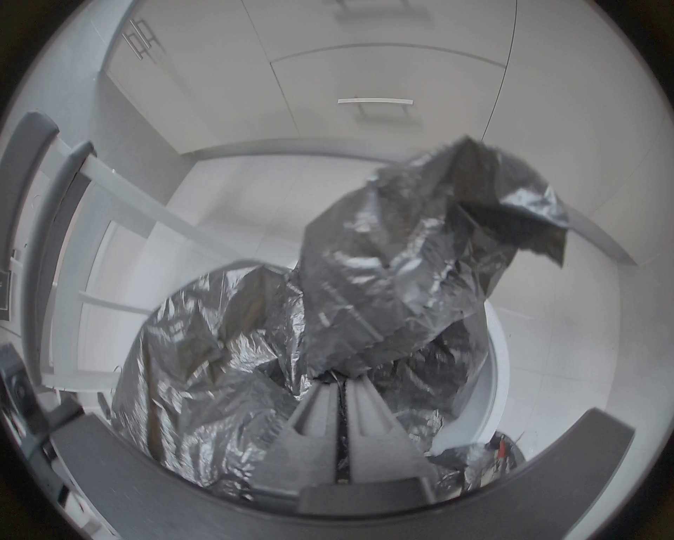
The depth of the surface at (181, 276) is fifty-two centimetres.
The distance between the lens and the surface at (329, 156) is fifty-five centimetres.
The surface at (228, 177) is at a depth of sixty-four centimetres.
In camera coordinates, the surface at (273, 199) has a depth of fifty-four centimetres.
The 3D distance between the surface at (273, 199) and the surface at (430, 120) comes to forty-eight centimetres.
Between the surface at (329, 156) and the surface at (181, 276), the distance is sixty-six centimetres.
In camera coordinates, the surface at (447, 116) has a depth of twenty-five centimetres.
The range from the camera to the surface at (499, 305) is thirty-two centimetres.
